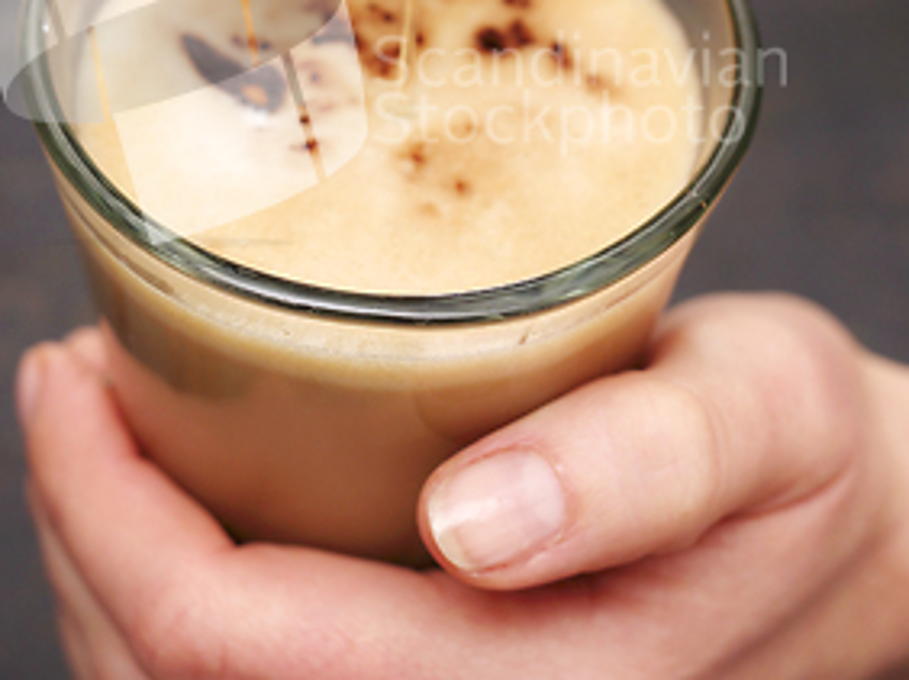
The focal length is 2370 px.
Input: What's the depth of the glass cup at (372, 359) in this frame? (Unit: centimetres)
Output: The glass cup at (372, 359) sits about 27.1 cm away.
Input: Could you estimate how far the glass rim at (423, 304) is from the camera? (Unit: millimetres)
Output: I'd estimate 260 mm.
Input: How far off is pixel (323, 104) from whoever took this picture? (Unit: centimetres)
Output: 30.2 cm, roughly.
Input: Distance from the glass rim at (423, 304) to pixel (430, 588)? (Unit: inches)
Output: About 2.2 in.
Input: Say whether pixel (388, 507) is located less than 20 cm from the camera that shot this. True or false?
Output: False
